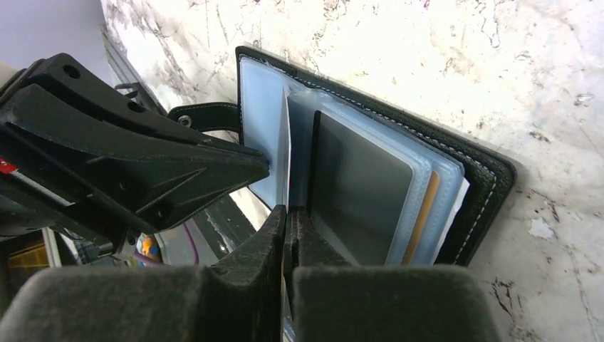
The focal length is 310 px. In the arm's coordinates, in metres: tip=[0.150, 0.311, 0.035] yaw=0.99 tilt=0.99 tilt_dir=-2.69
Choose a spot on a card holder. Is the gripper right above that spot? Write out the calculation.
Card holder: pixel (489, 171)
Spot straight below the gripper: (315, 200)
Gap right in the image ~ 0.075 m
Gap up in the image ~ 0.043 m
Image right, in the arm's axes = (cos(yaw), sin(yaw)) = (cos(0.99), sin(0.99)) = (0.549, 0.836)
Image up, in the arm's axes = (-sin(yaw), cos(yaw)) = (-0.836, 0.549)
Move = gap right * image right + gap up * image up = 0.075 * (0.549, 0.836) + 0.043 * (-0.836, 0.549) = (0.005, 0.086) m
New position = tip + move = (0.150, 0.311) + (0.005, 0.086) = (0.155, 0.397) m
Distance to move = sqrt(0.005**2 + 0.086**2) = 0.086 m
Lined up (within 0.02 m)? 0.086 >= 0.02, so no
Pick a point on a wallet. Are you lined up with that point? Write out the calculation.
Wallet: pixel (399, 187)
Spot straight below the gripper: (315, 200)
Gap right in the image ~ 0.049 m
Gap up in the image ~ 0.030 m
Image right, in the arm's axes = (cos(yaw), sin(yaw)) = (cos(0.99), sin(0.99)) = (0.549, 0.836)
Image up, in the arm's axes = (-sin(yaw), cos(yaw)) = (-0.836, 0.549)
Move = gap right * image right + gap up * image up = 0.049 * (0.549, 0.836) + 0.030 * (-0.836, 0.549) = (0.002, 0.057) m
New position = tip + move = (0.150, 0.311) + (0.002, 0.057) = (0.152, 0.368) m
Distance to move = sqrt(0.002**2 + 0.057**2) = 0.057 m
Lined up (within 0.02 m)? 0.057 >= 0.02, so no
